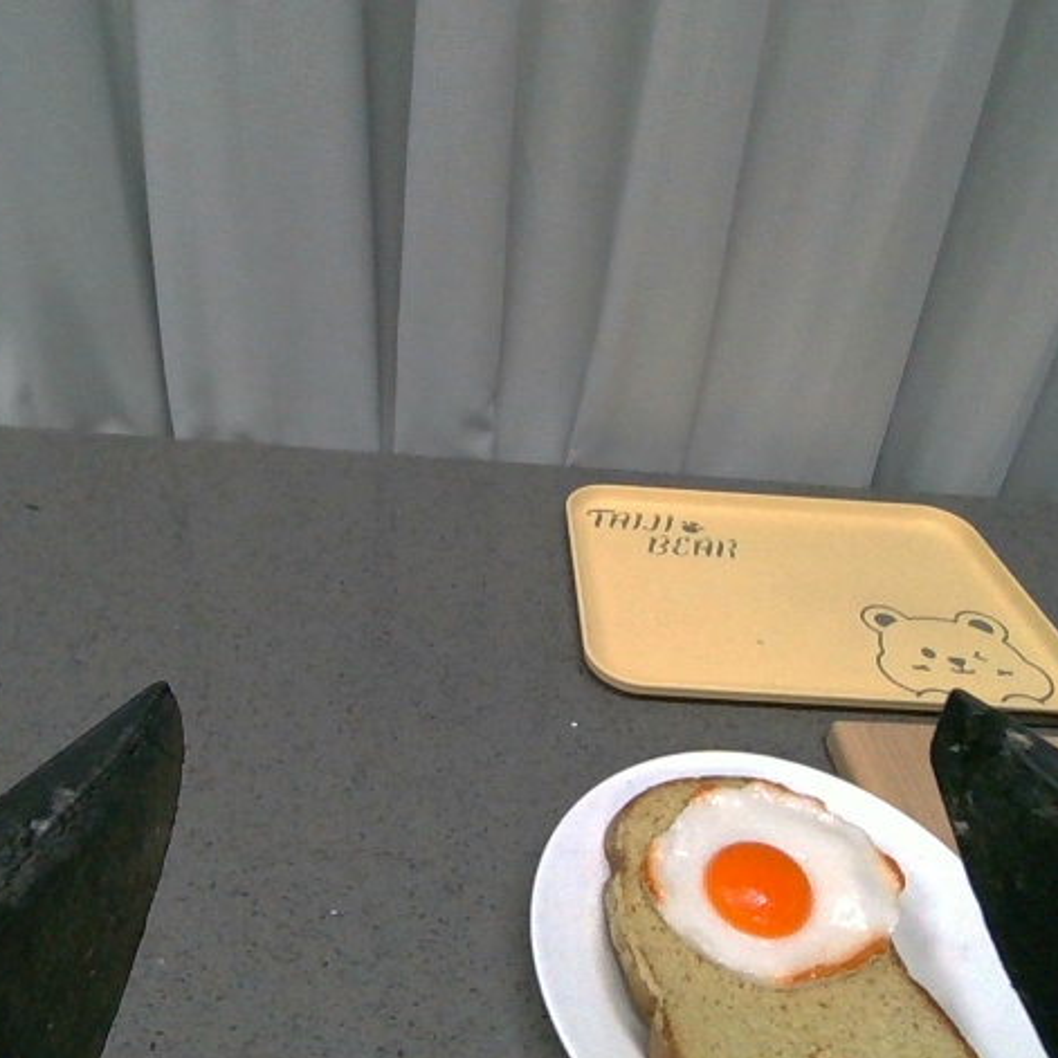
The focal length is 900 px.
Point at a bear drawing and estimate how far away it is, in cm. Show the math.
Position in the image: (967, 652)
Edges: (878, 646), (1034, 663)
Apparent size = √((1034 − 878)² + (663 − 646)²) = 157 px
True size ≈ 9.7 cm
Depth = focal length × true size / apparent size = 900 × 9.7 / 157 = 55.6 cm
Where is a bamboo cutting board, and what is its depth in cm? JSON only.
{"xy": [881, 758], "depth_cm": 46.8}
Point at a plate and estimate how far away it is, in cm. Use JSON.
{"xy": [582, 960], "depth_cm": 34.7}
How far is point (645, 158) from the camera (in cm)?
59.8
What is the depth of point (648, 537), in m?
0.657
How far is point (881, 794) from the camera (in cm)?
44.6
